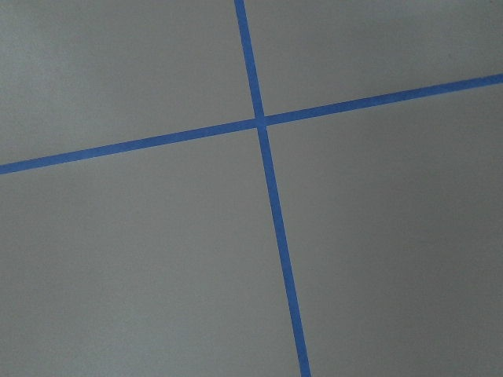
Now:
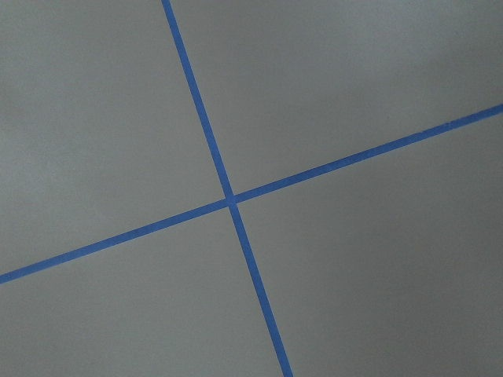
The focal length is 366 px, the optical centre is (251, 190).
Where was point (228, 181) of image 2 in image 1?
[260, 99]
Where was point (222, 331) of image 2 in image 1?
[231, 257]
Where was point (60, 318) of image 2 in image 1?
[60, 220]
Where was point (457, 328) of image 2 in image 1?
[477, 291]
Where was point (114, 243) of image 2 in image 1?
[126, 149]
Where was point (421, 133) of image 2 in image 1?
[484, 78]
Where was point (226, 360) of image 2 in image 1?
[232, 287]
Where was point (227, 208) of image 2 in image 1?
[255, 129]
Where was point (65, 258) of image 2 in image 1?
[71, 158]
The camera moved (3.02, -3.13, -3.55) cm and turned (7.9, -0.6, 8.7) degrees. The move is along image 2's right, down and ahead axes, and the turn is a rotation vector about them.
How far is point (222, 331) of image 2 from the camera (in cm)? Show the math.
Match in image 1: (231, 257)
Lens distortion: small
Corrected for the turn = (231, 257) rotated by (-7.9, 0.6, -8.7) degrees = (249, 313)
Shift in x = 249 − 222 = 27 px
Pixels from centre = 249 − 251 = -2 px
Depth = (focal length × move right − pixels from centre × move ahead) / shift = (366 × 3.02 − (-2) × (-3.55)) / 27 = (1105.32 − 7.1) / 27 = 1098.22 / 27 = 40.7 cm
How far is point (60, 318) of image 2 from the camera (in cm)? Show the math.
Match in image 1: (60, 220)
Lens distortion: small
Corrected for the turn = (60, 220) rotated by (-7.9, 0.6, -8.7) degrees = (71, 300)
Shift in y = 300 − 318 = -18 px
Pixels from centre = 300 − 190 = 110 px
Depth = (focal length × move down − pixels from centre × move ahead) / shift = (366 × (-3.13) − 110 × (-3.55)) / (-18) = (-1145.58 − (-390.5)) / (-18) = -755.08 / (-18) = 41.9 cm
